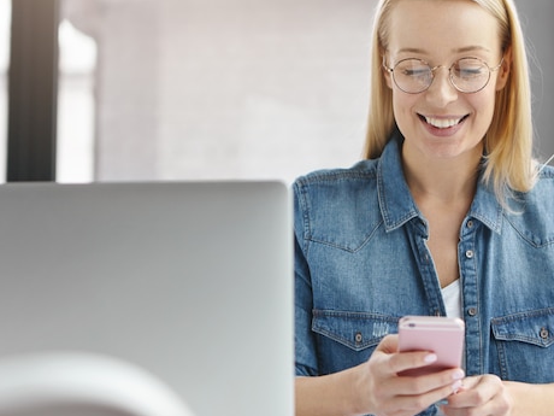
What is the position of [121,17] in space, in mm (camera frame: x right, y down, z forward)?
(-552, -674, 3260)

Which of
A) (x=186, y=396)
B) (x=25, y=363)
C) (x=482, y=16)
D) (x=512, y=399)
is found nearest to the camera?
(x=25, y=363)

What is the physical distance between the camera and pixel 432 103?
1669 millimetres

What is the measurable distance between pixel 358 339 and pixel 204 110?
1666 millimetres

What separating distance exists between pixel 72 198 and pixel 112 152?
224cm

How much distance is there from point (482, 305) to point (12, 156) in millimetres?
1922

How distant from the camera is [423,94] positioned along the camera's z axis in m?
1.68

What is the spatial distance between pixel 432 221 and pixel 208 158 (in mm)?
1545

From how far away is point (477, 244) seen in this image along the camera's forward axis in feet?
5.64

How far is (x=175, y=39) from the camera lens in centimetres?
323

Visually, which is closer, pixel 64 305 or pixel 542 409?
pixel 64 305

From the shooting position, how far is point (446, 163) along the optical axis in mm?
1774

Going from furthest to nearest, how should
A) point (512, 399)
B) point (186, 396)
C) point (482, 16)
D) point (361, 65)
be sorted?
point (361, 65) → point (482, 16) → point (512, 399) → point (186, 396)

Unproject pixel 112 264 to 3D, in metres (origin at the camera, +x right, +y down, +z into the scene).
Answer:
(-0.18, 0.06, 1.03)

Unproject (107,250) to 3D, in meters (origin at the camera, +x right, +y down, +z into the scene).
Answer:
(-0.19, 0.05, 1.03)

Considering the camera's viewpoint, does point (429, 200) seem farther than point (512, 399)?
Yes

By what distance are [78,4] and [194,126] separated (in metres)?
0.60

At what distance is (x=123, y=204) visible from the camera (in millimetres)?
1034

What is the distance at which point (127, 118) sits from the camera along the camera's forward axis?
10.6 ft

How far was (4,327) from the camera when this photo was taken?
1.06 meters

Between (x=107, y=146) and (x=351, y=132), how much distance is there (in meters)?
0.86

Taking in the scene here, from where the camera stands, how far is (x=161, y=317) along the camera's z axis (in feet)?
3.34

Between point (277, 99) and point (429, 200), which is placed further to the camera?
point (277, 99)
